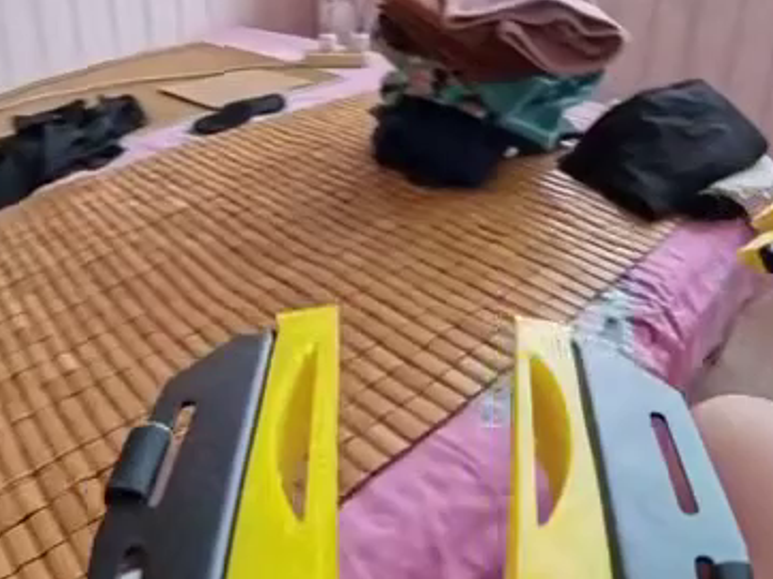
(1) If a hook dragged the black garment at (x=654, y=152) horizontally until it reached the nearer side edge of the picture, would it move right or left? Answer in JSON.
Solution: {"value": "right"}
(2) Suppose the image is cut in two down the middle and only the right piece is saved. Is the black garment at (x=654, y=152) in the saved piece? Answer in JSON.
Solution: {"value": "yes"}
